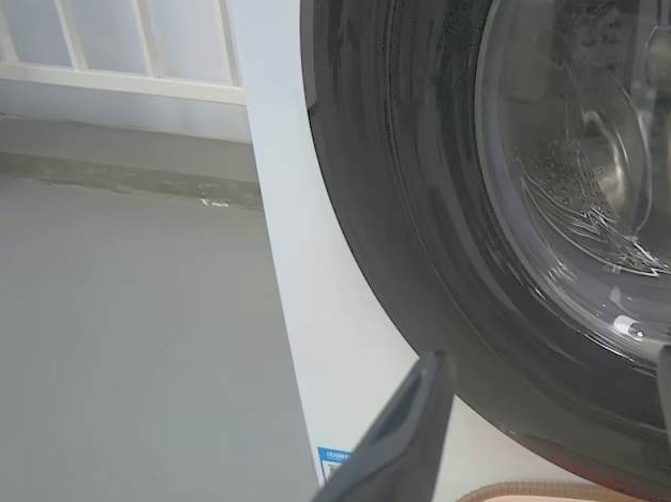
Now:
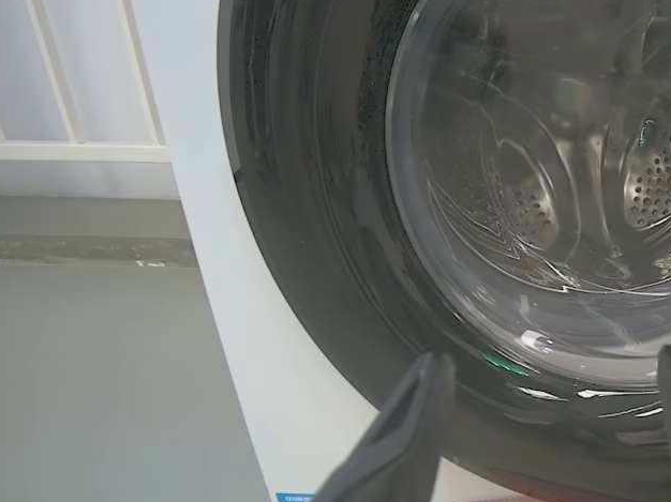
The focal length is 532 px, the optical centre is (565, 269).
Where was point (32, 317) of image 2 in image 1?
[101, 244]
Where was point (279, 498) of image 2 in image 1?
[320, 453]
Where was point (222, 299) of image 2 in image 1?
[284, 247]
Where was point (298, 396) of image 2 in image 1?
[351, 355]
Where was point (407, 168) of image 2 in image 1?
[489, 126]
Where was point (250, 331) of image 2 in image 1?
[309, 283]
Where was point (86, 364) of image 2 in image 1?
[147, 295]
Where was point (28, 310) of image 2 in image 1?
[98, 237]
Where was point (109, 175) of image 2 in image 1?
[183, 112]
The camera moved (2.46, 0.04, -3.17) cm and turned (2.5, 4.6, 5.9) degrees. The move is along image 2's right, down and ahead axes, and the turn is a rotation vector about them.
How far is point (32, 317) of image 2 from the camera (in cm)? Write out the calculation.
In image 1: (101, 244)
Lens distortion: too large to triangulate
Depth by eye ≈ 93.4 cm
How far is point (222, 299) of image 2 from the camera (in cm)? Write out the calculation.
In image 1: (284, 247)
Lens distortion: small
With the camera's turn undone = (284, 247) rotated by (-2.5, -4.6, -5.9) degrees = (227, 302)
Parallax in x = 227 - 222 = 5 px, too small to triangulate
Depth by eye ≈ 38.6 cm
